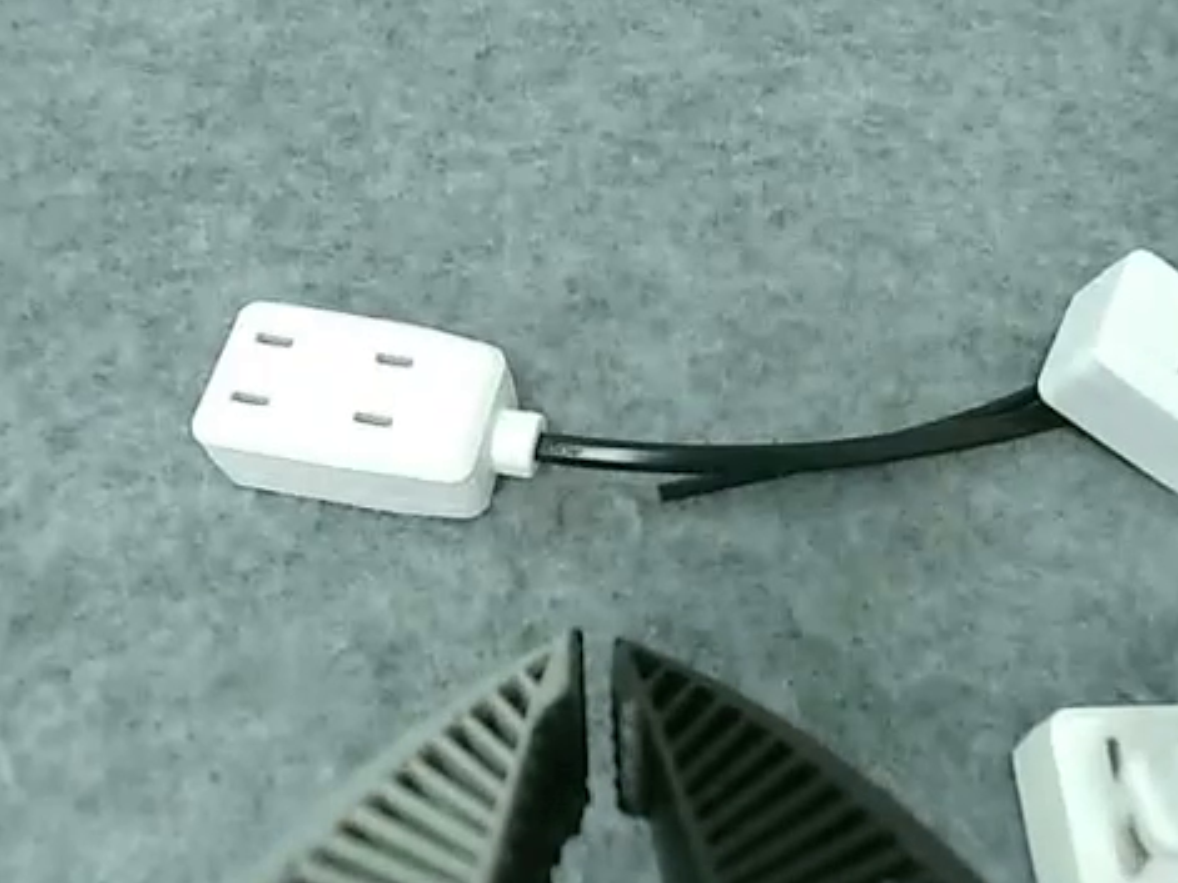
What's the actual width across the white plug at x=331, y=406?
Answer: ~3.3 cm
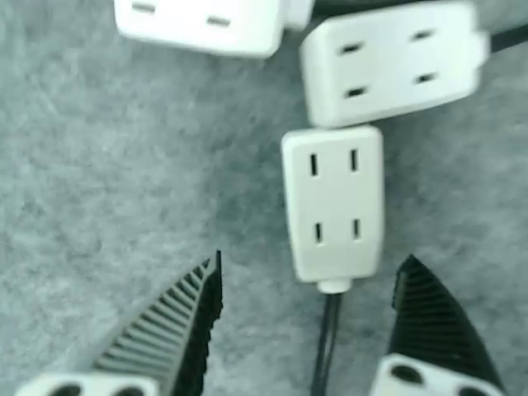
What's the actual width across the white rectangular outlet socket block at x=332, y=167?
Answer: ~3.0 cm
